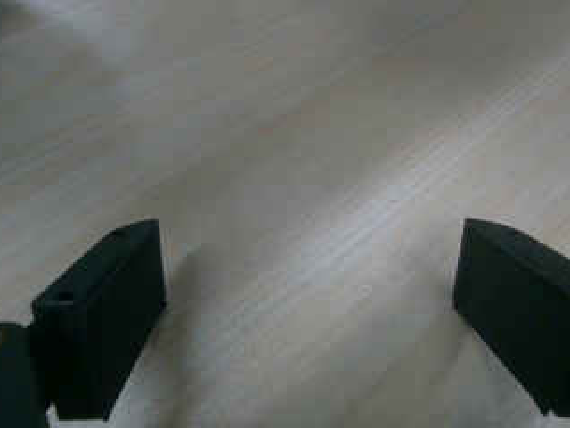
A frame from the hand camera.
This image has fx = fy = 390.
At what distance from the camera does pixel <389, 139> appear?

13.3 centimetres

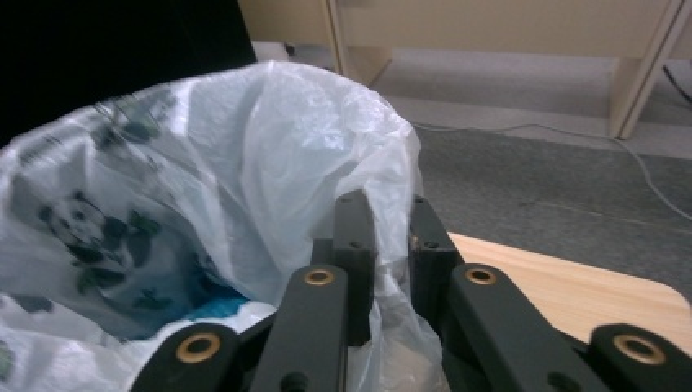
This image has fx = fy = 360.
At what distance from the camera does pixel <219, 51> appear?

138.8 centimetres

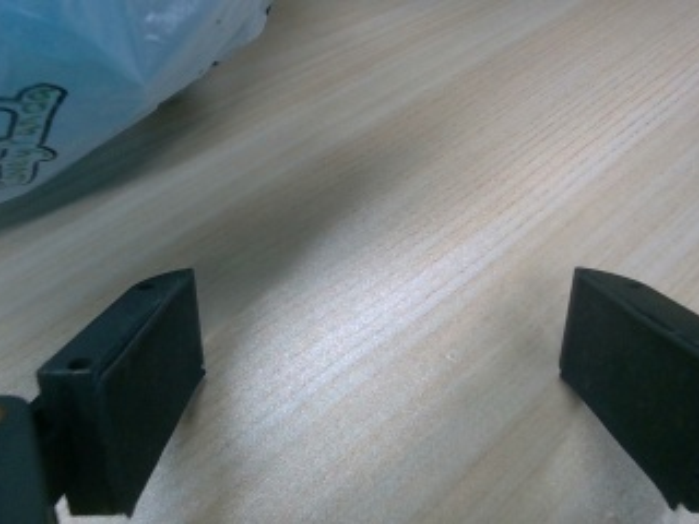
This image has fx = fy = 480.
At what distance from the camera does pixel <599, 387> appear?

8.2 centimetres

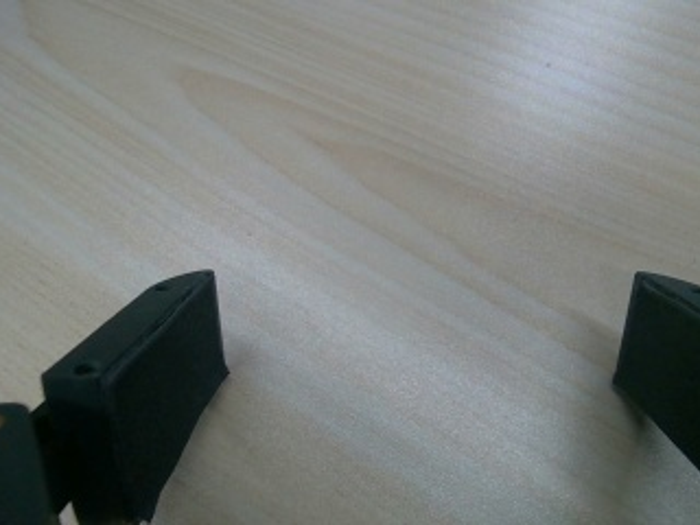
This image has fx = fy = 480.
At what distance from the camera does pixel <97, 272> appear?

11.8 centimetres

